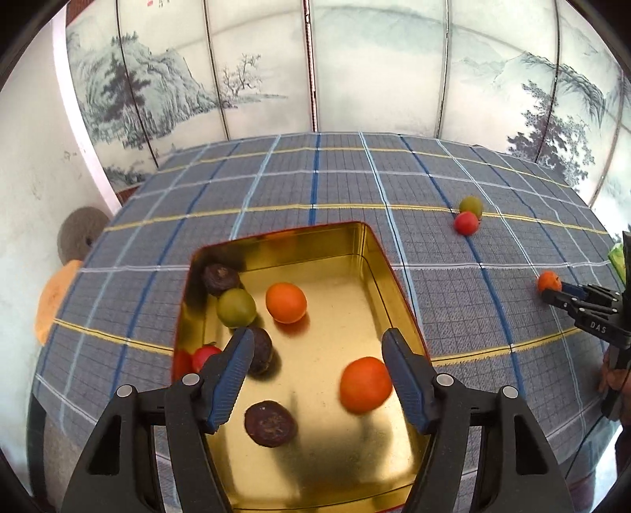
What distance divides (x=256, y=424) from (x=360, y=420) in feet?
0.259

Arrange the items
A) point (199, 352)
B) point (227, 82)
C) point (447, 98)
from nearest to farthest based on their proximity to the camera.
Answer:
point (199, 352), point (447, 98), point (227, 82)

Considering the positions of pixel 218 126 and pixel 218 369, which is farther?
pixel 218 126

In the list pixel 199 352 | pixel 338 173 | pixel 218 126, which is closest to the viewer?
pixel 199 352

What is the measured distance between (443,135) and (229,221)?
36.05 inches

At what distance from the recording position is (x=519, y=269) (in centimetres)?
24.0

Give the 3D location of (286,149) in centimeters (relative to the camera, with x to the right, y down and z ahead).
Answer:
(-6.6, -25.7, 48.6)

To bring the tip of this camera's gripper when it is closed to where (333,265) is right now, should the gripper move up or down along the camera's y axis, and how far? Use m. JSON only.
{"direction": "up", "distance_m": 0.037}

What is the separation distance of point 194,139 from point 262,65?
555 millimetres

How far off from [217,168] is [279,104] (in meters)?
0.565

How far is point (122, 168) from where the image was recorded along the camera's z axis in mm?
1084

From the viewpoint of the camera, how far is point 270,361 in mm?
196

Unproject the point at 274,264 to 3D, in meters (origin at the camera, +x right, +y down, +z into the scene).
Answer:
(-0.045, -0.003, 0.260)

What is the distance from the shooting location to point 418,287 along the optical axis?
0.777 ft

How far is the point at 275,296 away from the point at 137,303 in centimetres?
19.3

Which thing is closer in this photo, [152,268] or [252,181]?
[152,268]

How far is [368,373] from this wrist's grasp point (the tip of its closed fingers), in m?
0.058

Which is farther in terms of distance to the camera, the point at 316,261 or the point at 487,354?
the point at 316,261

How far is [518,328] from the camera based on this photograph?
0.190 m

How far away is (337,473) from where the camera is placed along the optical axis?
0.431 feet

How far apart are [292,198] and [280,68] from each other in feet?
2.385

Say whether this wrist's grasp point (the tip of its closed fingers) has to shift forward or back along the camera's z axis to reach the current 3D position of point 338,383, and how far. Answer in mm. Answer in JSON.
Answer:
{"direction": "forward", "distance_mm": 51}

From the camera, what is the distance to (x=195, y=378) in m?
0.072

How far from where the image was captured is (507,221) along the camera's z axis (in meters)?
0.303

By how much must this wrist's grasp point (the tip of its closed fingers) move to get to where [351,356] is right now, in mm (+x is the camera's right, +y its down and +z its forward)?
(30, 42, 65)

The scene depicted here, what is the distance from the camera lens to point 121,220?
1.224 ft

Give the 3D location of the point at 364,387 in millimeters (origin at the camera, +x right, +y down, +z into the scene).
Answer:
(32, 82, 148)
